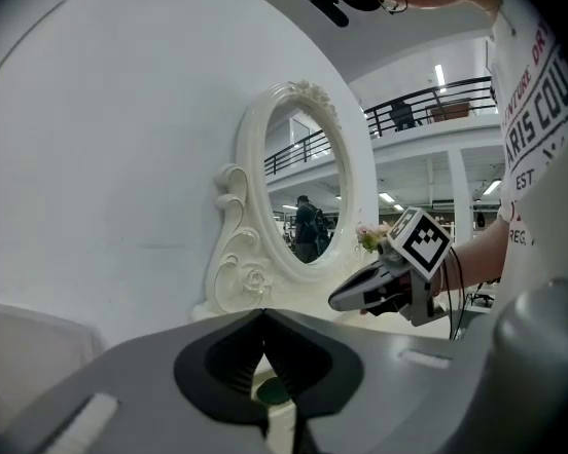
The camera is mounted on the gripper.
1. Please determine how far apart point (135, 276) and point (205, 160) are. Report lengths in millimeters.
272 mm
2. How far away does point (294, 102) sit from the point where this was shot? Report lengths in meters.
0.452 m
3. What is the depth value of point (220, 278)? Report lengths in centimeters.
26.9 cm
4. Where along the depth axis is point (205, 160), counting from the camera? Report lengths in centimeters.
29.4 cm
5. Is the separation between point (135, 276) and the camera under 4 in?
no
